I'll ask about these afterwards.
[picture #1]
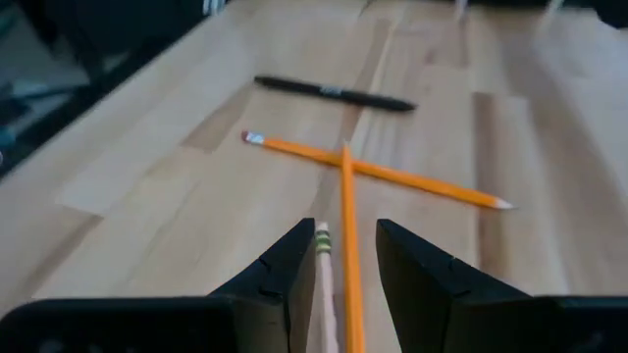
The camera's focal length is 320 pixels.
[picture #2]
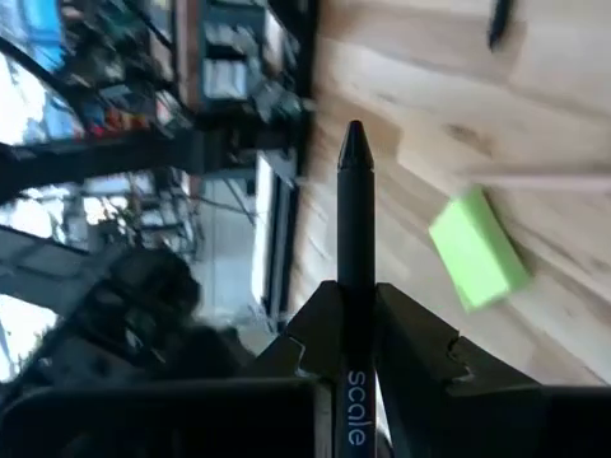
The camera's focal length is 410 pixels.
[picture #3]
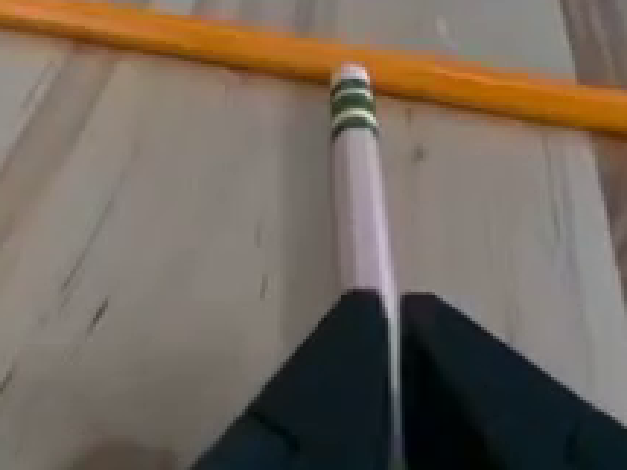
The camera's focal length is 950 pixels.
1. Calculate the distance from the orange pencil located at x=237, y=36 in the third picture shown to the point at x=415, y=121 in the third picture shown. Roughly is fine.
Roughly 0.05 m in a straight line.
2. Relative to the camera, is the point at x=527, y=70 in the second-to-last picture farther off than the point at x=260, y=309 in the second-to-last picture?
nope
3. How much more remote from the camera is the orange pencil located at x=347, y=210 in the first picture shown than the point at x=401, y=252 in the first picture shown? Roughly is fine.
It's 0.11 m farther away.
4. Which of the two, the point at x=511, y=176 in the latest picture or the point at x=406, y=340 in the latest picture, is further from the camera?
The point at x=511, y=176 in the latest picture is further.
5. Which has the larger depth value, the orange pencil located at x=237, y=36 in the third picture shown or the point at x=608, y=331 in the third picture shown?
The orange pencil located at x=237, y=36 in the third picture shown lies farther out.
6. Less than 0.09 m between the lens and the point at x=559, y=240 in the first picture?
nope
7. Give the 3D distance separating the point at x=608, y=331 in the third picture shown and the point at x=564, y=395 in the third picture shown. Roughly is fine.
Roughly 0.07 m.
